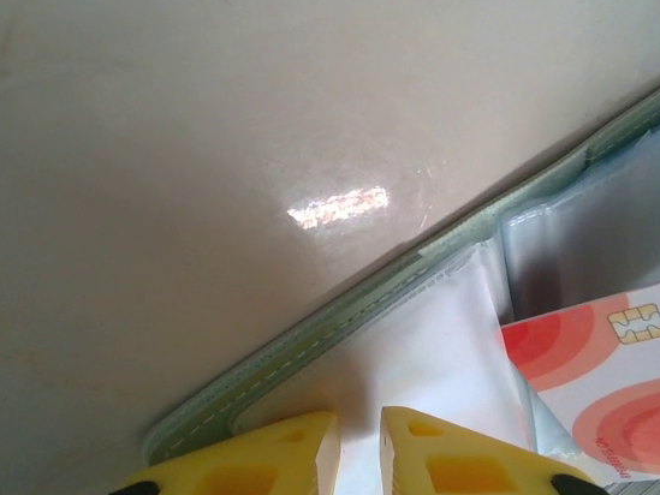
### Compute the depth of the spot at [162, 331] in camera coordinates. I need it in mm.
The camera is 71 mm from the spot at [162, 331].

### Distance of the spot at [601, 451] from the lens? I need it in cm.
That's 12.1 cm.

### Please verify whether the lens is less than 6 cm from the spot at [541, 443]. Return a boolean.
False

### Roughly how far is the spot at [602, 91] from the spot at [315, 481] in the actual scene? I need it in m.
That's roughly 0.094 m.

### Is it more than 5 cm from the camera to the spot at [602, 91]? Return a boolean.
True

